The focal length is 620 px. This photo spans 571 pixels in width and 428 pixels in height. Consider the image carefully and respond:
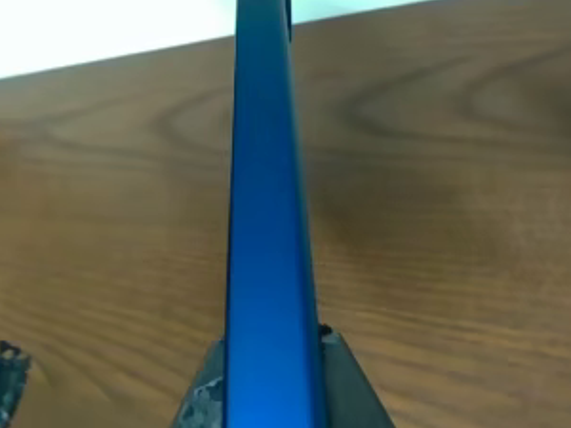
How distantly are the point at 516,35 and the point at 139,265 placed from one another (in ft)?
1.106

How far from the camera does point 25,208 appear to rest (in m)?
0.632

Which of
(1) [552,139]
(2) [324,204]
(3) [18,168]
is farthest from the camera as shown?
(3) [18,168]

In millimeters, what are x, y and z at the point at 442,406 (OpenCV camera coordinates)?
(84, 102, 343)

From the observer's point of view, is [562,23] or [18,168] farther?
[18,168]

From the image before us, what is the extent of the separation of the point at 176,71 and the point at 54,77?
0.215 m

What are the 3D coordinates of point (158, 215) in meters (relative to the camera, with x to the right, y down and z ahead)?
(-0.108, 0.001, 0.525)

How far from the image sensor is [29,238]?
60.1cm

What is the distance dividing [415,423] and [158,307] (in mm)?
216

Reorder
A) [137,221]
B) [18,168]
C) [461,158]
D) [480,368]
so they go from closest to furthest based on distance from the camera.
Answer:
[480,368] < [461,158] < [137,221] < [18,168]

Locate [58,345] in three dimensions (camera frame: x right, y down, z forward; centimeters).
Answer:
(-18.7, 10.7, 50.9)

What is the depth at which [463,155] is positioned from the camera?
1.342 feet

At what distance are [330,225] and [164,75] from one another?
0.290 m

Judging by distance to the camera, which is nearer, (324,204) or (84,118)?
(324,204)

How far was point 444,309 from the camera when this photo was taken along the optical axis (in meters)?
0.367

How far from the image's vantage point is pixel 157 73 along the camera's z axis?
24.93 inches

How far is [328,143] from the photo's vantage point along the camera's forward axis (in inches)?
18.52

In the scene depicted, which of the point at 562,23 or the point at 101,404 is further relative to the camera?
the point at 101,404

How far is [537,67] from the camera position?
1.355 feet

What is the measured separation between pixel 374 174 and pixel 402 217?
4.3 cm

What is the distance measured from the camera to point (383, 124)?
17.85 inches

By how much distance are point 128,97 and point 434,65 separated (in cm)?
33.1

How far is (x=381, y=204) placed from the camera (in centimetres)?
42.1
